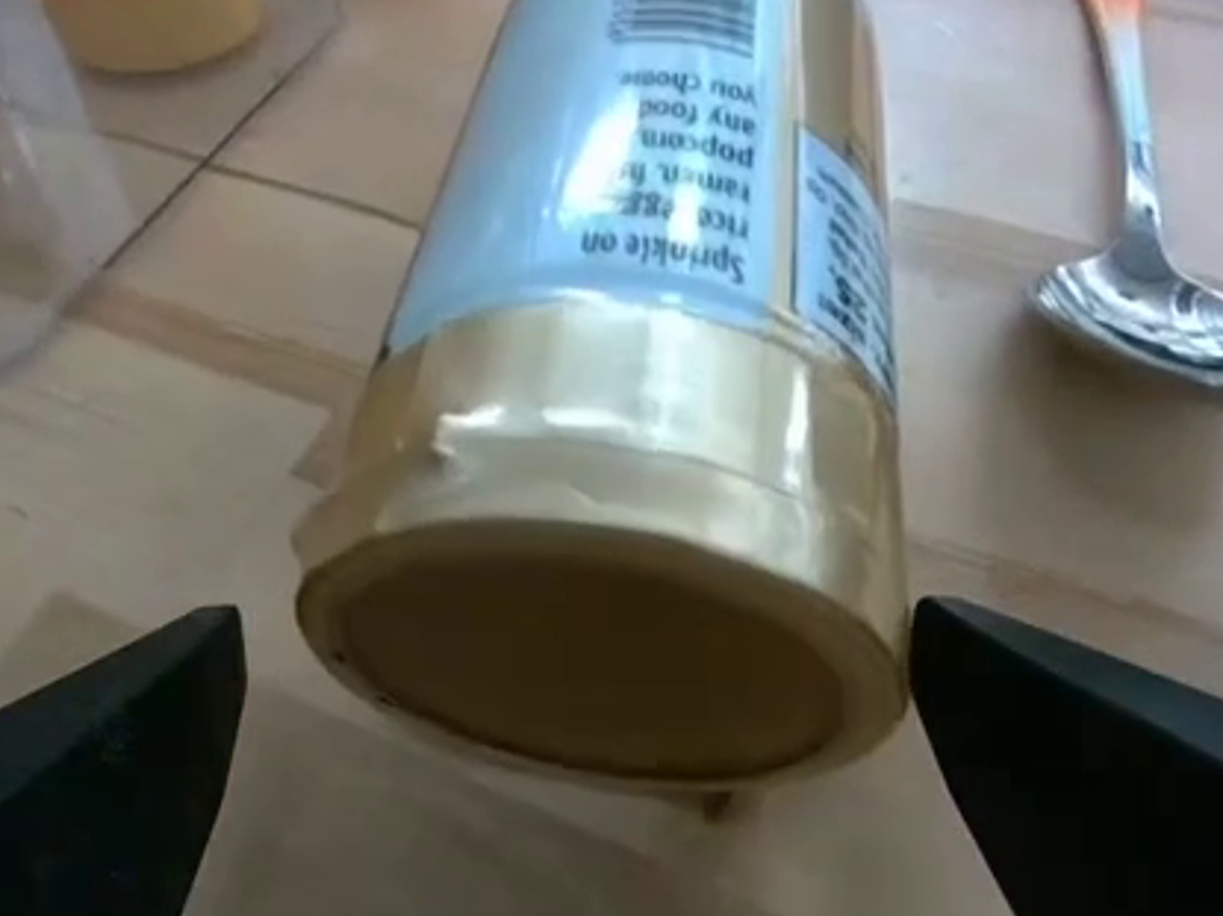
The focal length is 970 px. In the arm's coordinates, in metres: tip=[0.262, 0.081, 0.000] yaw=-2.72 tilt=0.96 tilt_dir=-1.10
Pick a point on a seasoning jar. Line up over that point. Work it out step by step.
Seasoning jar: pixel (635, 351)
Going straight down, the gripper lands at: (603, 662)
Error right in the image: about 0.004 m
Error up in the image: about 0.010 m
Image right, in the arm's axes = (cos(yaw), sin(yaw)) = (cos(-2.72), sin(-2.72)) = (-0.912, -0.409)
Image up, in the arm's axes = (-sin(yaw), cos(yaw)) = (0.409, -0.912)
Move = error right * image right + error up * image up = 0.004 * (-0.912, -0.409) + 0.010 * (0.409, -0.912) = (0.000, -0.011) m
Target = tip + move = (0.262, 0.081) + (0.000, -0.011) = (0.262, 0.070) m
Length of the move = sqrt(0.000^2 + (-0.011)^2) = 0.011 m
Lined up before moving (within 0.02 m)? 0.011 < 0.02, so yes
